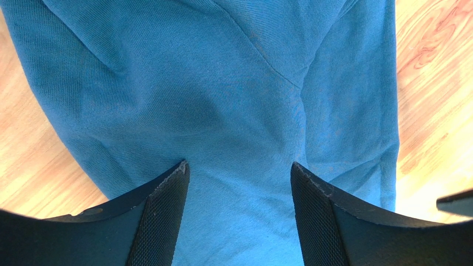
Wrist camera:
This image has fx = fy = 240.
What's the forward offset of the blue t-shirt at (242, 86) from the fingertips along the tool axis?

approximately 3.2 centimeters

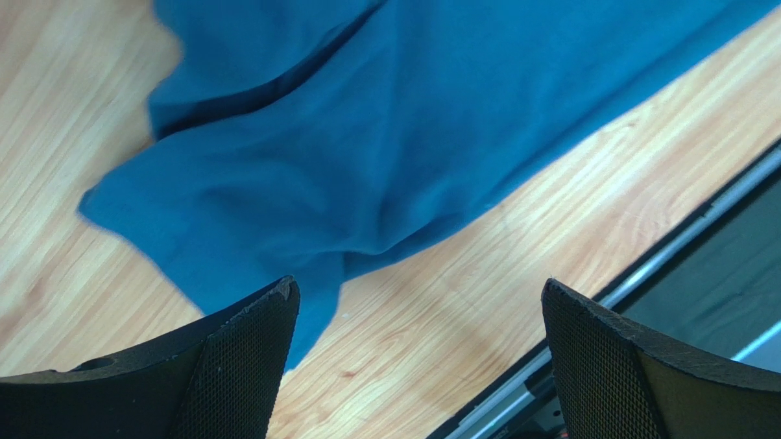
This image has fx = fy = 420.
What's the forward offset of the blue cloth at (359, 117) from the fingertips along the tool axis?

approximately 8.8 centimeters

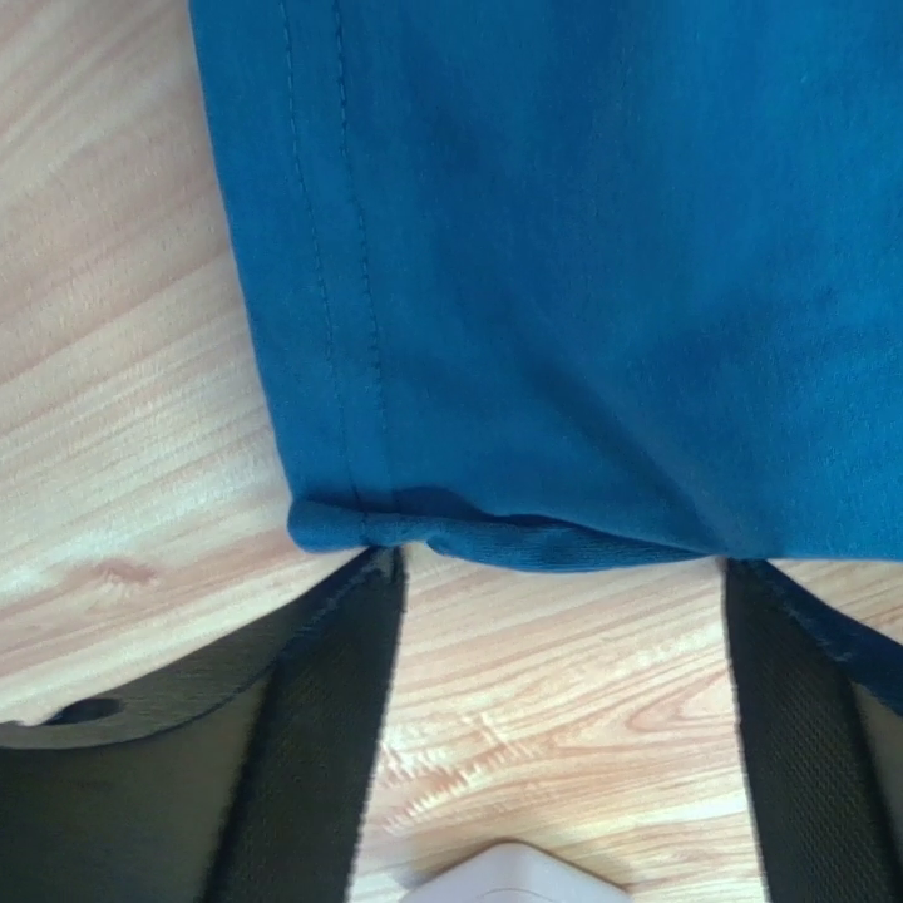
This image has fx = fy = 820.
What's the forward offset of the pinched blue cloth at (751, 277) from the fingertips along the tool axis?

approximately 0.7 centimeters

